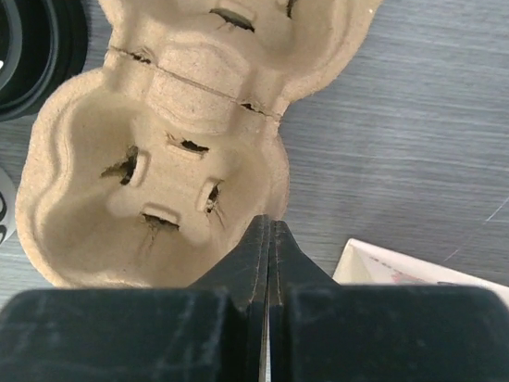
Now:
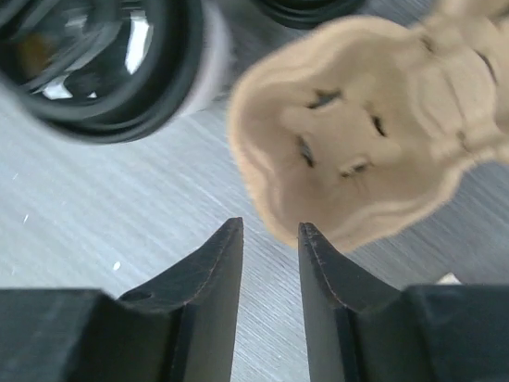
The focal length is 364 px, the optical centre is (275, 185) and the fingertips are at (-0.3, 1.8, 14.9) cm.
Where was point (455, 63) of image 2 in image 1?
[171, 57]
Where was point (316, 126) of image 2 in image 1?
[147, 192]
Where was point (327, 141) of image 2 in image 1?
[166, 196]
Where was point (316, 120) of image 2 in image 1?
[142, 188]
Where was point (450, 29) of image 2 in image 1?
[145, 24]
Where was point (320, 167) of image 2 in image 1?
[184, 221]
